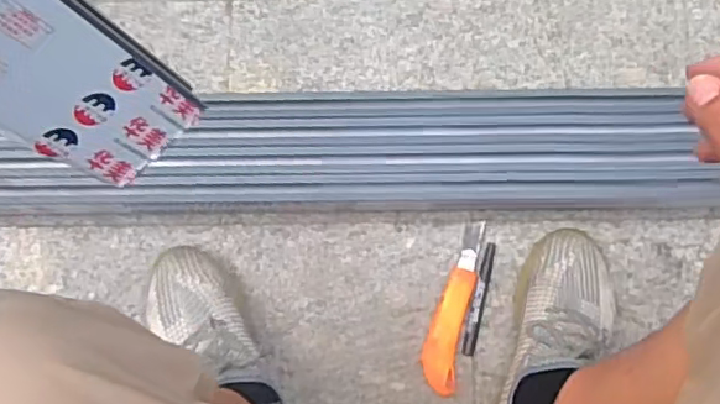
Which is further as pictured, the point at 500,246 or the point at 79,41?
the point at 500,246

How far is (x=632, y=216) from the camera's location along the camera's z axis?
33.71 inches

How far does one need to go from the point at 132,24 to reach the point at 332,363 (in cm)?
50.2

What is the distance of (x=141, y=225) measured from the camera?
879 millimetres

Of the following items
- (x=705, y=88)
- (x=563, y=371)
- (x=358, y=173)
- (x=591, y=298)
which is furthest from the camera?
(x=358, y=173)

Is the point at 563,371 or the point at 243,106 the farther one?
the point at 243,106

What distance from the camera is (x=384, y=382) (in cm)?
83.3

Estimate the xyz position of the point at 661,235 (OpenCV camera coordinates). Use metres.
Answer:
(0.358, 0.039, 0.851)

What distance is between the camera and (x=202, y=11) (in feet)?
3.081

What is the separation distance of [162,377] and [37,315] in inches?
3.27

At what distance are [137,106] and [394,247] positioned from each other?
472mm

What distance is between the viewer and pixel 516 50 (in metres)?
0.911

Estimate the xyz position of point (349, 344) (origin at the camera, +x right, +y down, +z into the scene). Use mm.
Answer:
(-11, 162, 845)

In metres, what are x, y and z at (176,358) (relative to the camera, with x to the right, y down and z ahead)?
(-0.104, 0.088, 0.420)

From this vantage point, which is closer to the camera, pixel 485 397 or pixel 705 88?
pixel 705 88

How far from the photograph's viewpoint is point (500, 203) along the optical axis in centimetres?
87.1

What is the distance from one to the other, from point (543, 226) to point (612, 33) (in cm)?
27.3

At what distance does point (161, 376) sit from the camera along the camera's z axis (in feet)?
1.299

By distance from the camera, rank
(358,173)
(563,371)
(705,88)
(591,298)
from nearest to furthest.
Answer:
(705,88) < (563,371) < (591,298) < (358,173)

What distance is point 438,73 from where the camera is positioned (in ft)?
2.973

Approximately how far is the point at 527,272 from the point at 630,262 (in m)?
0.139

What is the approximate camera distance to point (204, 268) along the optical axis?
0.815 m

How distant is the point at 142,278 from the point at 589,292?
1.658ft
